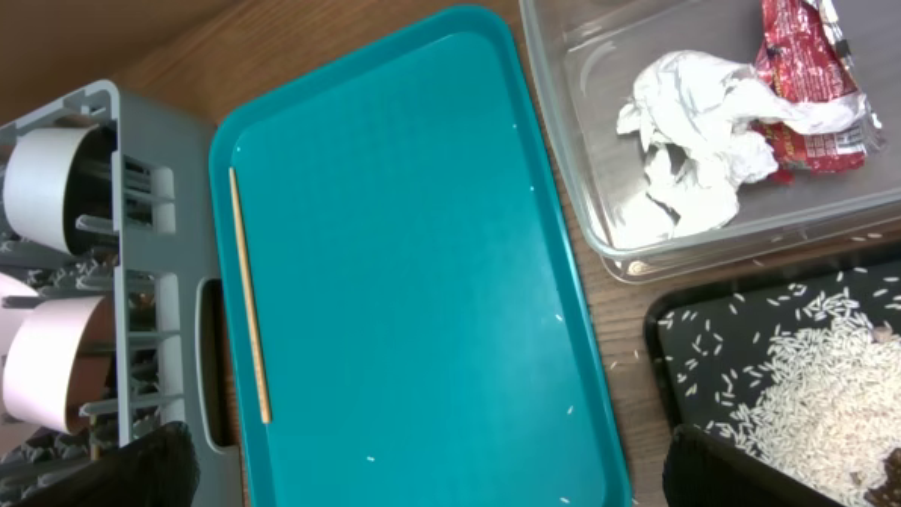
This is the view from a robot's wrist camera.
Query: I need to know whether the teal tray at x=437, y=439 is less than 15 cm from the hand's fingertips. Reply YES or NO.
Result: NO
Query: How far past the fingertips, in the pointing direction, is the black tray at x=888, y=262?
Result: 185 mm from the fingertips.
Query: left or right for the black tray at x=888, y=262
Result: right
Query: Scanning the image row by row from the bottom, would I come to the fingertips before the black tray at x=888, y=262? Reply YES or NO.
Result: YES.
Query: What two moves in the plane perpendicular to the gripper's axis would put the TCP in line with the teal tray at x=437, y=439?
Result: Move the gripper 6 mm right and 198 mm down.
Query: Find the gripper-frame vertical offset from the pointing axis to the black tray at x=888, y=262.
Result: Move 40 mm down.
